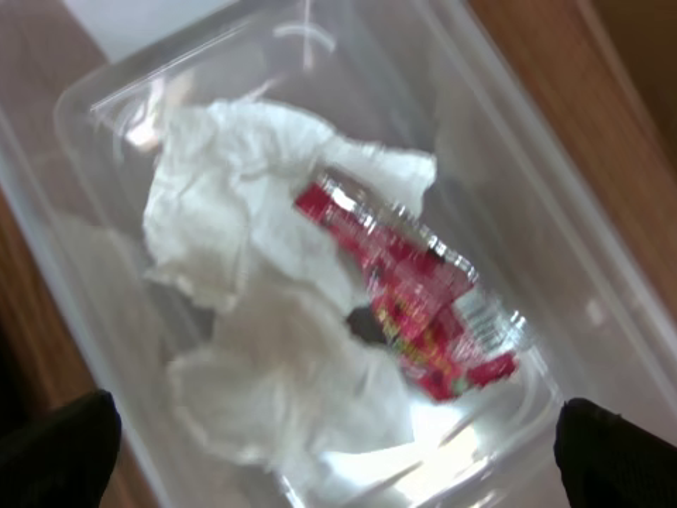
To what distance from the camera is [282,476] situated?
251 millimetres

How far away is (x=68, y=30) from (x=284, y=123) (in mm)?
161

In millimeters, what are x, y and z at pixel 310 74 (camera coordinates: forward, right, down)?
(294, -18, -115)

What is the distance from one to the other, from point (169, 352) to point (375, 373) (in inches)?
4.76

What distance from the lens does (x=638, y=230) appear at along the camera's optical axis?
0.288 meters

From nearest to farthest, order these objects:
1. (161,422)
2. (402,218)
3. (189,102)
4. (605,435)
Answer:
(605,435) < (402,218) < (161,422) < (189,102)

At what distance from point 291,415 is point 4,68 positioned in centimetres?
28.1

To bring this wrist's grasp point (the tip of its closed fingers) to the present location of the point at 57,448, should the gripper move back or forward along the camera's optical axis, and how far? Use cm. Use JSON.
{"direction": "back", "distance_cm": 2.0}

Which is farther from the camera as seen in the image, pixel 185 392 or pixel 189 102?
pixel 189 102

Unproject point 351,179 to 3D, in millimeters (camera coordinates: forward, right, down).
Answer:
(252, 7, -41)

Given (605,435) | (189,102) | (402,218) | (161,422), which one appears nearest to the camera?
(605,435)

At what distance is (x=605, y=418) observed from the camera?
81mm

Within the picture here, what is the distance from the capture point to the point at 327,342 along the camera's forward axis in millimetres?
253

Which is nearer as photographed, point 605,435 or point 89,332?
point 605,435

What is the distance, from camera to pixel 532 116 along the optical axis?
0.296 meters

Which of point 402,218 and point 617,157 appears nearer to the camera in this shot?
point 402,218

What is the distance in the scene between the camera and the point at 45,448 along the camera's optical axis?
0.072 m

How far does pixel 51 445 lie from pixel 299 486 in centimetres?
20.1

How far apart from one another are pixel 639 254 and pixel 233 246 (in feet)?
0.821

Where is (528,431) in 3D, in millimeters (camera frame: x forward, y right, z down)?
(267, 112, 104)

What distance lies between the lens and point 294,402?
0.825ft

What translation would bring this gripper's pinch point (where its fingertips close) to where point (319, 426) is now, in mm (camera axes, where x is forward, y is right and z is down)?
(157, -10, 61)

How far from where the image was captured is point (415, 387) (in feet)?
0.865

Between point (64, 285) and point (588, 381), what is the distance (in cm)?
31.9

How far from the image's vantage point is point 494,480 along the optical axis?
0.862 ft

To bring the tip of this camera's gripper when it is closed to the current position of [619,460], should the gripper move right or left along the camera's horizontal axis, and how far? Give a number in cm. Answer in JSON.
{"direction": "right", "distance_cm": 4.7}

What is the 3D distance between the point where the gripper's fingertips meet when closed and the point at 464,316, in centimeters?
14.0
